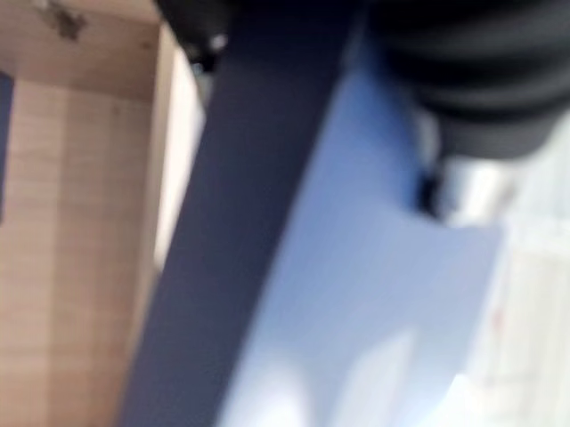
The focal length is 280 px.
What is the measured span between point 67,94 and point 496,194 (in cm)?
49.1

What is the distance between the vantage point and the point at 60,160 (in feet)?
1.237

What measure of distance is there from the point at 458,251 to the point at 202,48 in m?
0.101

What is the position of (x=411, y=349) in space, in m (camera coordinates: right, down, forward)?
(0.041, 0.040, 0.094)

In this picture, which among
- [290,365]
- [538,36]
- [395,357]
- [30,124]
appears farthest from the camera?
[30,124]

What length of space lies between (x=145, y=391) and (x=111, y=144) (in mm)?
427

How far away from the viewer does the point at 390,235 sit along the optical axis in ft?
0.225

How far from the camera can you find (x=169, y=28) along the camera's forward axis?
0.076m

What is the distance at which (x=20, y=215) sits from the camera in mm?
366

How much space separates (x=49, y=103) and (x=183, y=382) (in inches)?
18.35

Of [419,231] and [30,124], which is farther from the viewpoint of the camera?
[30,124]

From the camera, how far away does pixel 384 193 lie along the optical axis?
6.4 cm

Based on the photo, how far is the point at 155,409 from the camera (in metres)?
0.067

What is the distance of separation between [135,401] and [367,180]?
0.259 feet

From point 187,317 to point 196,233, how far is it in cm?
1.9

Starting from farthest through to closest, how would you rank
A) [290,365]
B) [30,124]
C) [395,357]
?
[30,124], [395,357], [290,365]

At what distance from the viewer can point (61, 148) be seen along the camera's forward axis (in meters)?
0.376

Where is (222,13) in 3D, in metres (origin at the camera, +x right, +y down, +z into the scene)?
(-0.017, -0.054, 0.070)

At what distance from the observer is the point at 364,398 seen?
0.087 metres

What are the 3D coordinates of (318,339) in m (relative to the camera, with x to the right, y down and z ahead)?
(0.006, 0.025, 0.064)

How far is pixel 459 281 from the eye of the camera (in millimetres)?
98

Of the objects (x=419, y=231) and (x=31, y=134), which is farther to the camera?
(x=31, y=134)

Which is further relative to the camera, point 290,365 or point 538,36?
point 290,365
